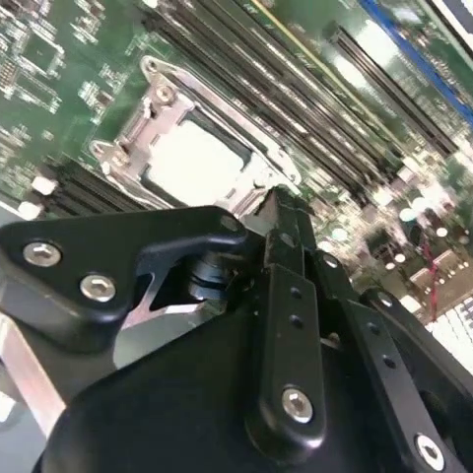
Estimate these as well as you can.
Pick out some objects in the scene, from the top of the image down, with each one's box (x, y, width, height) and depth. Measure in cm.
black memory slot: [199, 0, 187, 165]; 19.3 cm
black memory slot: [175, 4, 202, 175]; 18.1 cm
black memory slot: [142, 11, 224, 193]; 18.1 cm
black memory slot: [329, 27, 129, 131]; 19.4 cm

